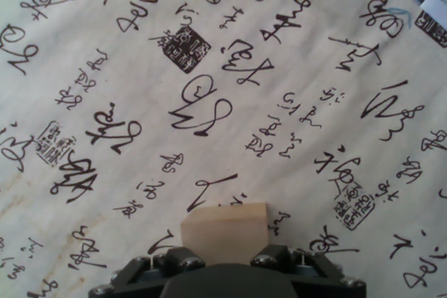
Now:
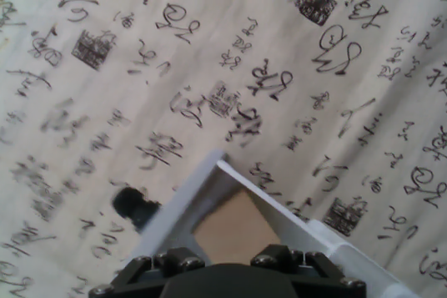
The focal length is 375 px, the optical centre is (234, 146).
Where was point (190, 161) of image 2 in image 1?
out of view
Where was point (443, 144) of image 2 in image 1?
out of view
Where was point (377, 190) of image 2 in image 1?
out of view
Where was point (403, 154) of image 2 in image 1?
out of view
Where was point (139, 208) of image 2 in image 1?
out of view
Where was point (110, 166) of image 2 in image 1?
out of view
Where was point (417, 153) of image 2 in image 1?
out of view
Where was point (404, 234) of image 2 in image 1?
out of view
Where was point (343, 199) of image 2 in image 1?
out of view
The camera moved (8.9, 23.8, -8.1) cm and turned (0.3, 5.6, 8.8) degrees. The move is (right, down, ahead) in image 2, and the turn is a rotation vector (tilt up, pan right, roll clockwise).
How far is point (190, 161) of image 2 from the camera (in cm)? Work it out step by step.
In image 1: out of view, so can't triangulate
Depth ≈ 38.4 cm
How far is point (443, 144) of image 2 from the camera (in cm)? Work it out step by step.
In image 1: out of view, so can't triangulate
Depth ≈ 38.8 cm
